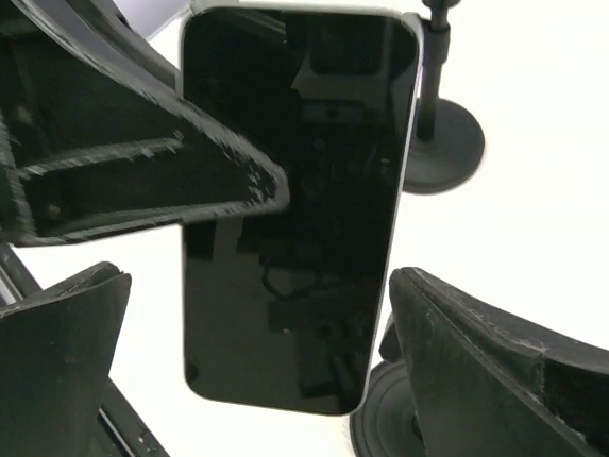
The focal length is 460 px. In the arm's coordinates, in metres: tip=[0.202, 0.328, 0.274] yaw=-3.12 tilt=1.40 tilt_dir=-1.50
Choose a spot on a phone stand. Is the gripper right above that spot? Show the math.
Phone stand: at (449, 137)
Where the gripper would land: (264, 283)
Offset right in the picture ~ 0.124 m
Offset up in the picture ~ 0.233 m
Picture right, in the arm's axes = (cos(yaw), sin(yaw)) = (cos(-3.12), sin(-3.12)) = (-1.000, -0.022)
Picture up, in the arm's axes = (-sin(yaw), cos(yaw)) = (0.022, -1.000)
Move = offset right * picture right + offset up * picture up = 0.124 * (-1.000, -0.022) + 0.233 * (0.022, -1.000) = (-0.119, -0.236) m
Goal = tip + move = (0.202, 0.328) + (-0.119, -0.236) = (0.083, 0.092) m
Distance to move = sqrt((-0.119)**2 + (-0.236)**2) = 0.264 m
Lined up (within 0.02 m)? 0.264 >= 0.02, so no
